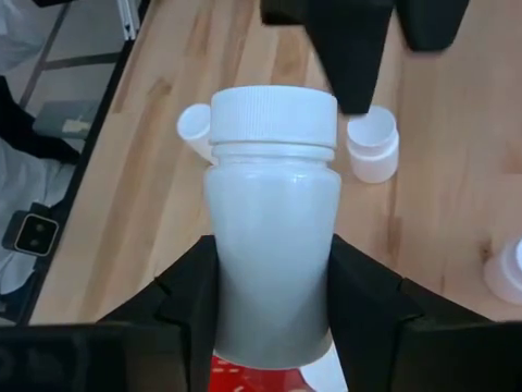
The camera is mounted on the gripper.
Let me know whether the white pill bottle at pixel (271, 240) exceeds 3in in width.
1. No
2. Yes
1. No
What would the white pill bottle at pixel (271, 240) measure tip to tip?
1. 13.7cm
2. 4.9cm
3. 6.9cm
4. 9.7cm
3. 6.9cm
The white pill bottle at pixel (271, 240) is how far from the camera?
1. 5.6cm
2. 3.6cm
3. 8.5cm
3. 8.5cm
